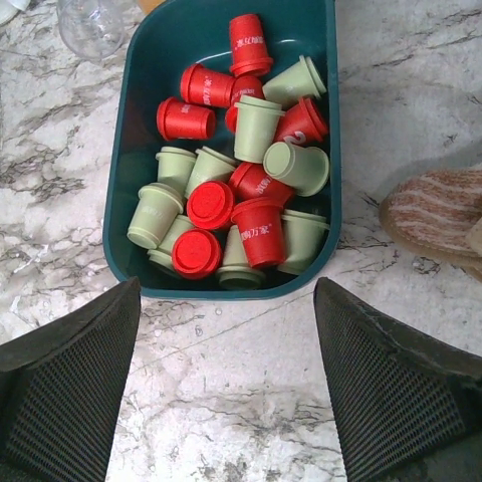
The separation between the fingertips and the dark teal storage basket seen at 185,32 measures 27 centimetres.
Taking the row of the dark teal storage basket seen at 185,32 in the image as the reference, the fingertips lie below it.
